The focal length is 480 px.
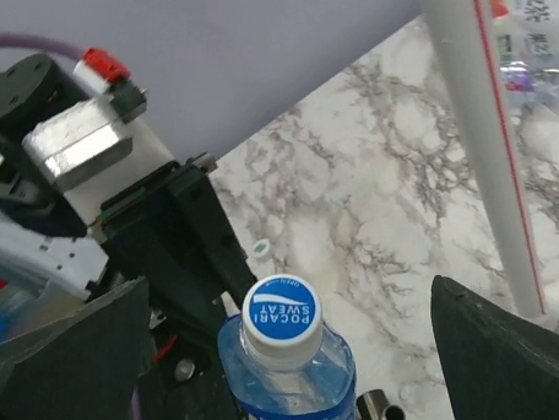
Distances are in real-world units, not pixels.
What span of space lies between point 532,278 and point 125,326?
0.311 m

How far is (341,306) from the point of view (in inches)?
21.97

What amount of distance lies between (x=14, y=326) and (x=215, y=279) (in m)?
0.741

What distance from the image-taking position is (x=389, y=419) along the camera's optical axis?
1.323 ft

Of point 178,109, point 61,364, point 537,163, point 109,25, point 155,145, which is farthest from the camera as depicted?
point 178,109

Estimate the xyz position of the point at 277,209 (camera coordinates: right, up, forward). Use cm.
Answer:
(-0.2, 0.1, 70.1)

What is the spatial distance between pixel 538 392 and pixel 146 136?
0.231 m

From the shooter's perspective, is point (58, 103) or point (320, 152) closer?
point (58, 103)

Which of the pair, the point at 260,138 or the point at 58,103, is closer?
the point at 58,103

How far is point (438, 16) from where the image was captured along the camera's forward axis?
180 mm

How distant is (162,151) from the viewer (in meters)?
0.272

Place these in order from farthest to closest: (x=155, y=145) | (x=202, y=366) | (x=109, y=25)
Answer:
(x=109, y=25), (x=202, y=366), (x=155, y=145)

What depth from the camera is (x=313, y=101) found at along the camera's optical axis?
0.803 meters

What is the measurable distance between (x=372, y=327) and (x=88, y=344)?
45.1 centimetres

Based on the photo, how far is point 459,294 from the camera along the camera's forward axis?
118 mm

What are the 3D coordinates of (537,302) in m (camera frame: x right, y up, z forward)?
(0.208, -0.075, 0.372)

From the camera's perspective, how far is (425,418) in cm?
44.2

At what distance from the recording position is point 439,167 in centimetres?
59.8

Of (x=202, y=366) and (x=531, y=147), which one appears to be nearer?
(x=531, y=147)

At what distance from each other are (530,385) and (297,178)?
645 millimetres

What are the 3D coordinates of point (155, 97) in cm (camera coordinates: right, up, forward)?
(-19.6, 17.7, 77.6)

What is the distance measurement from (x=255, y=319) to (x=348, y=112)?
615 mm

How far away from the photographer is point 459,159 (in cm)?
59.0
